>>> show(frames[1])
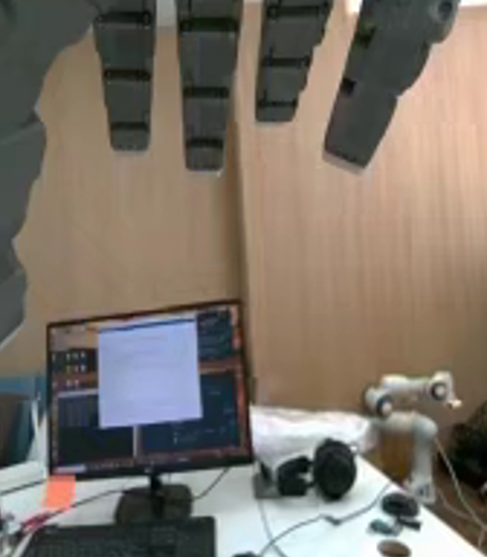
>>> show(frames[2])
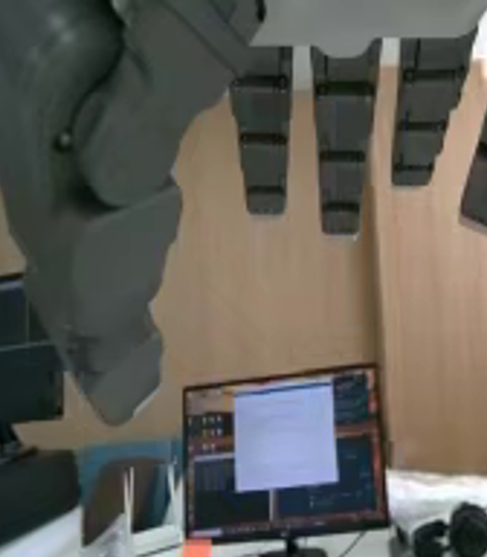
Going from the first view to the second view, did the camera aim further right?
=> no
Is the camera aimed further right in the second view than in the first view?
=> no
